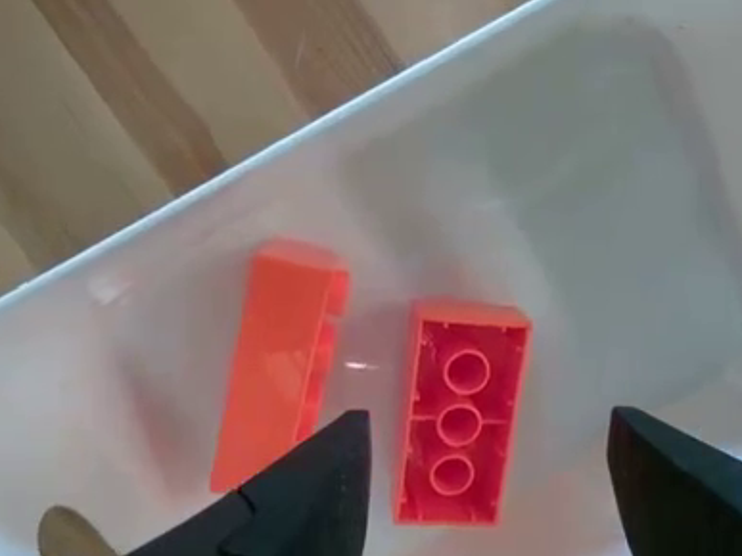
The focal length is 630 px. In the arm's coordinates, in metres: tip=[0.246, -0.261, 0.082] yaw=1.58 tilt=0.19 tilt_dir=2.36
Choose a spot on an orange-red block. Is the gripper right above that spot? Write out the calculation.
Orange-red block: at (300, 277)
Where the gripper would land: (444, 341)
Gap right in the picture ≈ -0.038 m
Gap up in the picture ≈ 0.020 m
Picture right, in the arm's axes = (cos(yaw), sin(yaw)) = (cos(1.58), sin(1.58)) = (-0.009, 1.000)
Picture up, in the arm's axes = (-sin(yaw), cos(yaw)) = (-1.000, -0.009)
Move = gap right · picture right + gap up · picture up = -0.038 · (-0.009, 1.000) + 0.020 · (-1.000, -0.009) = (-0.020, -0.038) m
Target = tip + move = (0.246, -0.261) + (-0.020, -0.038) = (0.226, -0.299) m
Distance to move = √((-0.020)² + (-0.038)²) = 0.043 m
Lined up (within 0.02 m)? 0.043 ≥ 0.02, so no
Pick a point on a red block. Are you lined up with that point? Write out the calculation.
Red block: at (470, 334)
Where the gripper would land: (444, 341)
Gap right in the picture ≈ 0.008 m
Gap up in the picture ≈ 0.002 m
Picture right, in the arm's axes = (cos(yaw), sin(yaw)) = (cos(1.58), sin(1.58)) = (-0.009, 1.000)
Picture up, in the arm's axes = (-sin(yaw), cos(yaw)) = (-1.000, -0.009)
Move = gap right · picture right + gap up · picture up = 0.008 · (-0.009, 1.000) + 0.002 · (-1.000, -0.009) = (-0.002, 0.008) m
Target = tip + move = (0.246, -0.261) + (-0.002, 0.008) = (0.244, -0.253) m
Distance to move = √((-0.002)² + 0.008²) = 0.008 m
Lined up (within 0.02 m)? 0.008 < 0.02, so yes
